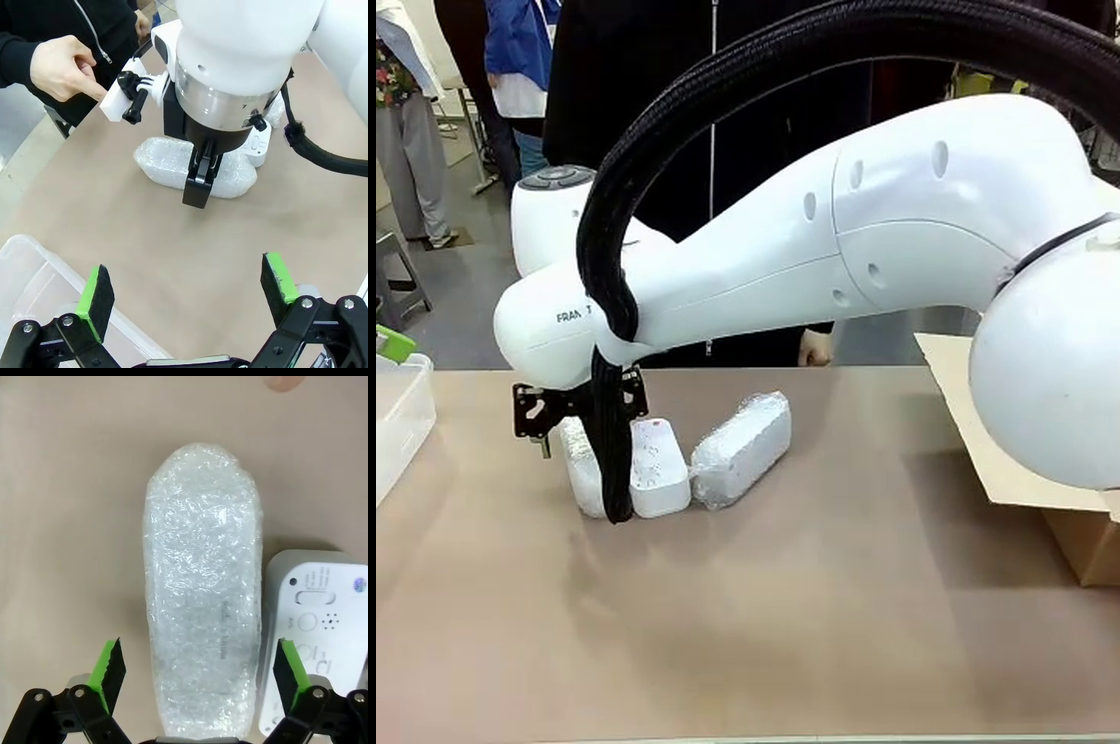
(1) Could you estimate how far the spot at (116, 131) is from the camera?
Solution: 50.8 centimeters
(2) From the camera, how far is the tub located at (3, 300)?
Solution: 37.2 centimeters
(3) Please determine how far apart the bare clock located at (259, 141) and the tub located at (3, 300) are.
Solution: 50.2 centimeters
(4) Is the camera closer to the spot at (158, 275) than to the spot at (23, 110)? True or false?
Solution: True
(5) Find the distance between the spot at (86, 171) and the spot at (249, 160).
Solution: 28.9 centimeters
